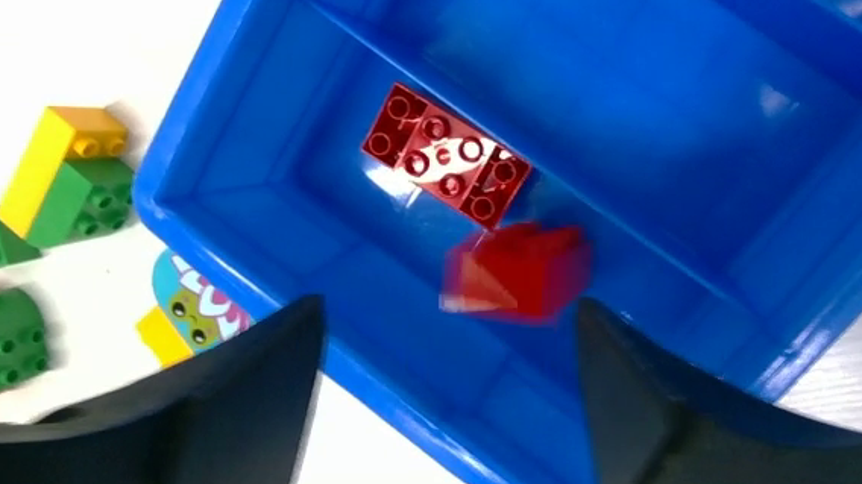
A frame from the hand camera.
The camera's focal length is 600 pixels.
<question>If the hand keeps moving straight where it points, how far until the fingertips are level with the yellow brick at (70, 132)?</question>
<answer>~122 mm</answer>
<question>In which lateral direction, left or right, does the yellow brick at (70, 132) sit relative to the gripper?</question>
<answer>left</answer>
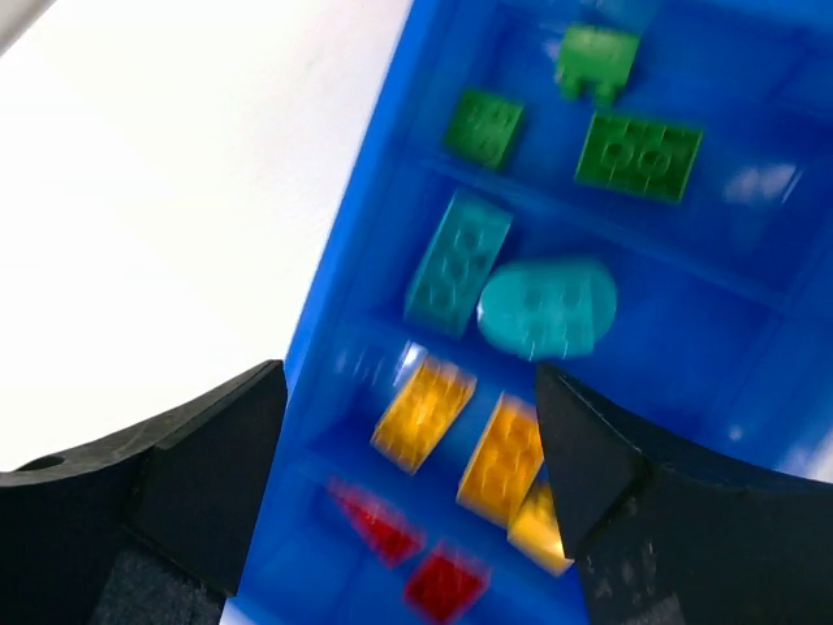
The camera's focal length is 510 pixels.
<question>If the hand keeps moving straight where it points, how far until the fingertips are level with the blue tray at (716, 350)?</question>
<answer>~62 mm</answer>
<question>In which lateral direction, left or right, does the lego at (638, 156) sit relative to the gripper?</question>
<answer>right</answer>
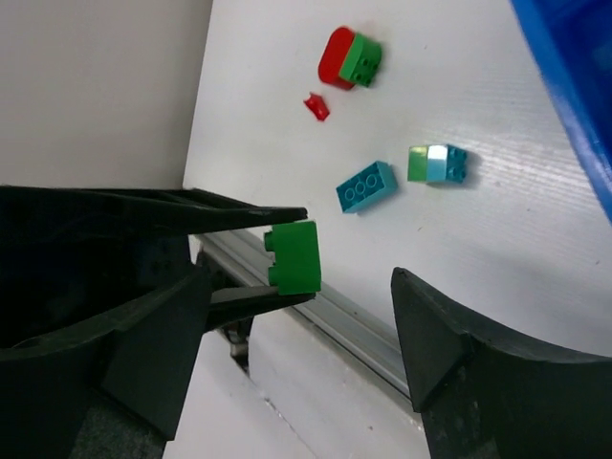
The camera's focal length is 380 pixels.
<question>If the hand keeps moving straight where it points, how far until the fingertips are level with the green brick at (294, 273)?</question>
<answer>~11 mm</answer>
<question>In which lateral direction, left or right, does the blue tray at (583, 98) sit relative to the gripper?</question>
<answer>right</answer>
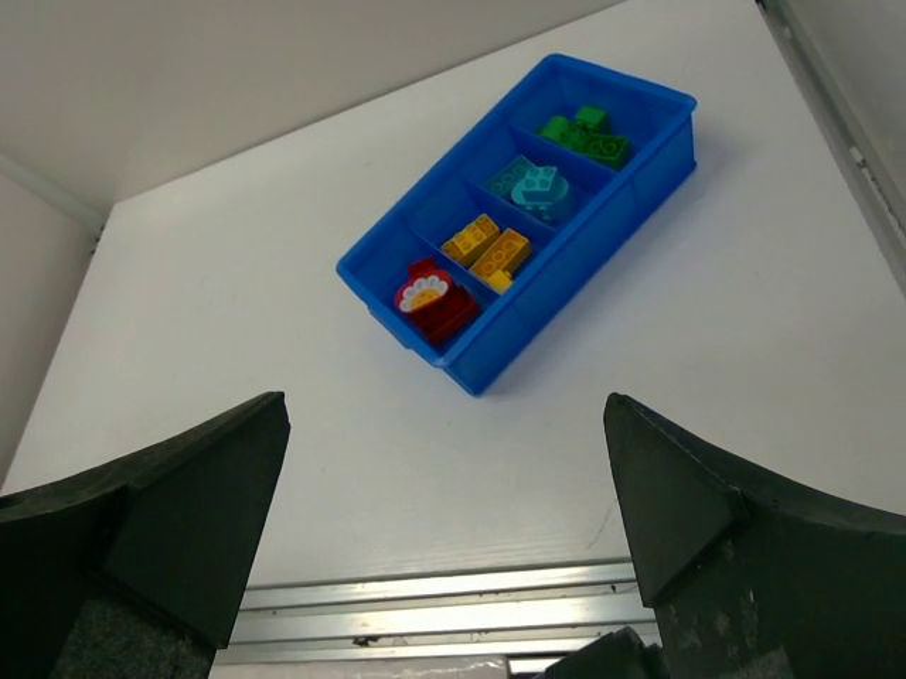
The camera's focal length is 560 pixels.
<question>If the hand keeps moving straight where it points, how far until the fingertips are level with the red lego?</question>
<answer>~296 mm</answer>
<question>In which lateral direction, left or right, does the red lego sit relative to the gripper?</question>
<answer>left</answer>
